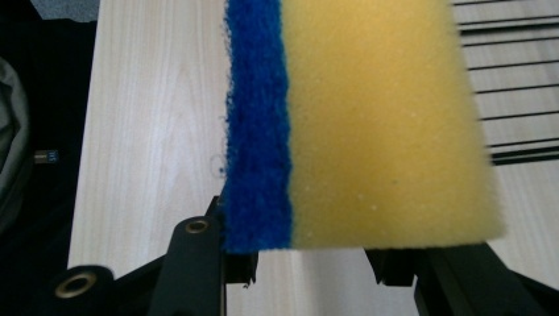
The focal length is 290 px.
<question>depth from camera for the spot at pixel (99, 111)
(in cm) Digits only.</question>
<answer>20.9</answer>
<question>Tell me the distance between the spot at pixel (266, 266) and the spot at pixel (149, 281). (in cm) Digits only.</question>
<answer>12.3</answer>
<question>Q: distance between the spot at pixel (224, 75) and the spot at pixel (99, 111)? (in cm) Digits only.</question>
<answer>9.5</answer>
